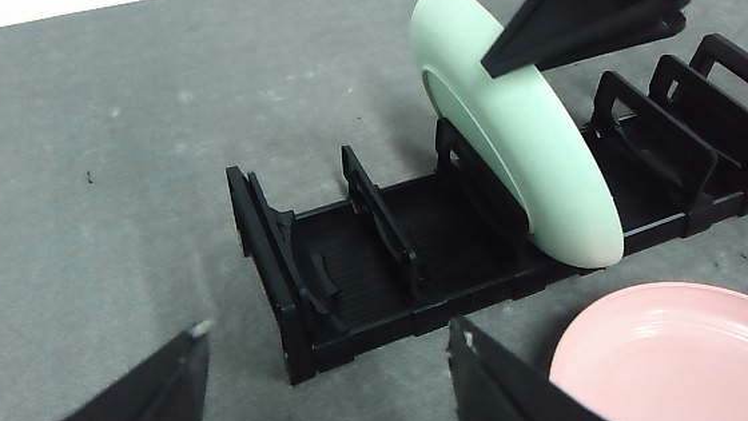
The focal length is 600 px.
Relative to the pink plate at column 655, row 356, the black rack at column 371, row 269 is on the left in the image.
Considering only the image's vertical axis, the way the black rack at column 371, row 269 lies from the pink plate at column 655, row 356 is up.
